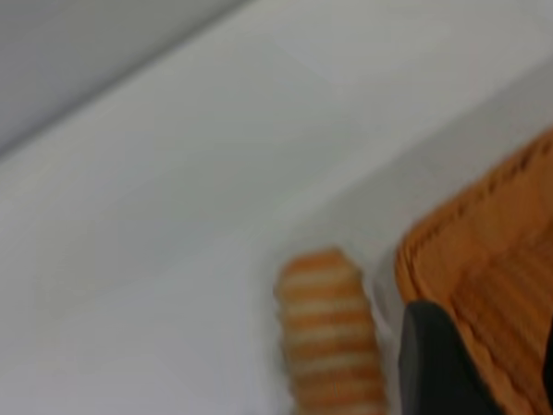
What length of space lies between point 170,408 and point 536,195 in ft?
0.94

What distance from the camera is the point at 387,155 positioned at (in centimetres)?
43.9

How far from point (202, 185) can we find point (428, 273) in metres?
0.20

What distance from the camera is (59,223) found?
0.47 metres

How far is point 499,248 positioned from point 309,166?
0.500 feet

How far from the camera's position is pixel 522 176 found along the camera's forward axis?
0.34 m

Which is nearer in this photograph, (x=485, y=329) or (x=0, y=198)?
(x=485, y=329)

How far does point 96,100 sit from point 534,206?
368 mm

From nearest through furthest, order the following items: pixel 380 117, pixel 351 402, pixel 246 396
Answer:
pixel 351 402
pixel 246 396
pixel 380 117

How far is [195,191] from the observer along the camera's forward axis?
45.7cm

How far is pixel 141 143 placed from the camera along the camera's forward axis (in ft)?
1.58

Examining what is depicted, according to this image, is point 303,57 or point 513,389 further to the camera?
point 303,57

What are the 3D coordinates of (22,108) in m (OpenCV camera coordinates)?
(-0.217, -0.085, 0.491)

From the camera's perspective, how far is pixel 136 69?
0.52 m

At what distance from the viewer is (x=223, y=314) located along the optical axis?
0.42 m

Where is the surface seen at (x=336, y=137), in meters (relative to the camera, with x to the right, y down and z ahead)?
(0.048, -0.056, 0.452)

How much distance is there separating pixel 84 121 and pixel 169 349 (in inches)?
8.58

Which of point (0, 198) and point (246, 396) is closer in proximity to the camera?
point (246, 396)

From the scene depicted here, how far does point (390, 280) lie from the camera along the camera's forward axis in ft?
1.33

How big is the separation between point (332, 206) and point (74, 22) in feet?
0.81

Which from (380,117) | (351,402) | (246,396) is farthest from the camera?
(380,117)

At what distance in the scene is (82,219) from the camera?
18.38 inches

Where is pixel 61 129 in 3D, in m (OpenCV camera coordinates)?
(-0.189, -0.068, 0.503)
